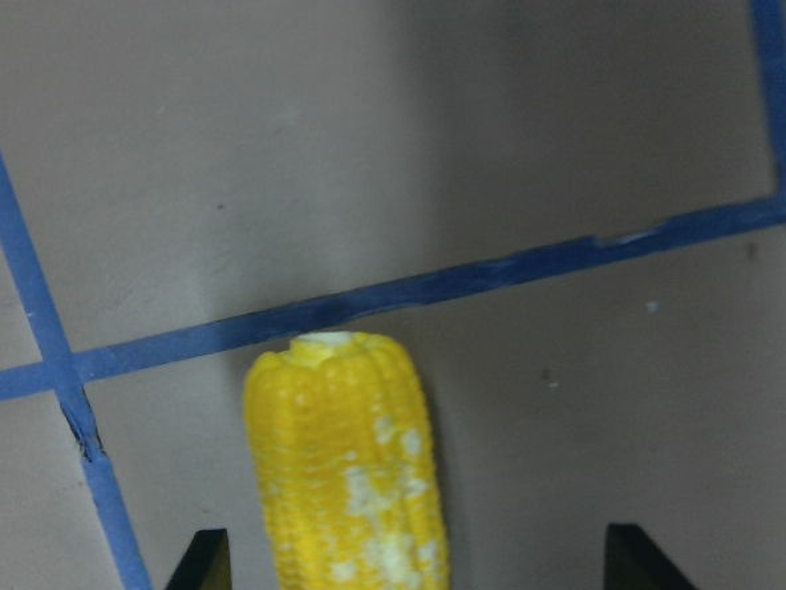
With respect to the gripper tips, the lateral displacement of the corn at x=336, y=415 is 20 millimeters to the left.
Along where the gripper points, the separation between its tips and the corn is 6 millimeters.
According to the wrist camera, the corn sits relative to the claw's center line at 32 millimeters up.
